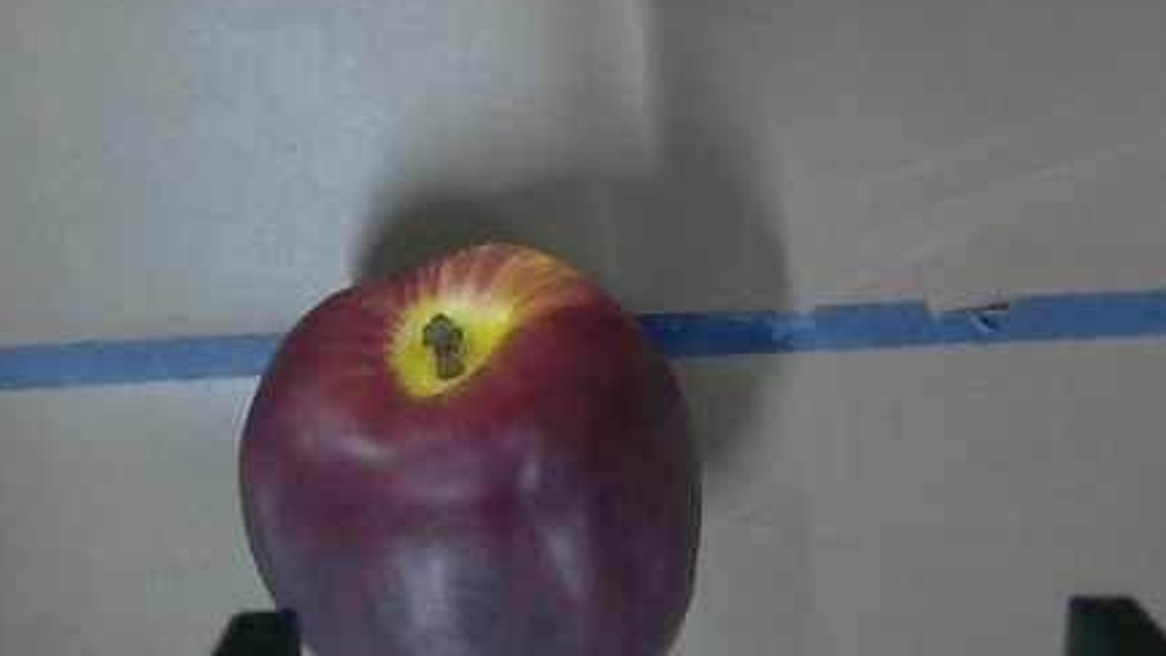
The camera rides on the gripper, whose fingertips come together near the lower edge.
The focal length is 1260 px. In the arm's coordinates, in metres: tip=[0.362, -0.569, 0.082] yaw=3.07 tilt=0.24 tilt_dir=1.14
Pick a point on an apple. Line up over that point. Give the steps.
Apple: pixel (473, 452)
Going straight down, the gripper lands at: (679, 466)
Offset right in the picture ≈ -0.030 m
Offset up in the picture ≈ 0.010 m
Picture right, in the arm's axes = (cos(yaw), sin(yaw)) = (cos(3.07), sin(3.07)) = (-0.997, 0.072)
Picture up, in the arm's axes = (-sin(yaw), cos(yaw)) = (-0.072, -0.997)
Move = offset right · picture right + offset up · picture up = -0.030 · (-0.997, 0.072) + 0.010 · (-0.072, -0.997) = (0.029, -0.012) m
Target = tip + move = (0.362, -0.569) + (0.029, -0.012) = (0.391, -0.581) m
Length of the move = √(0.029² + (-0.012)²) = 0.031 m
Lined up before the move (within 0.02 m)? 0.031 ≥ 0.02, so no
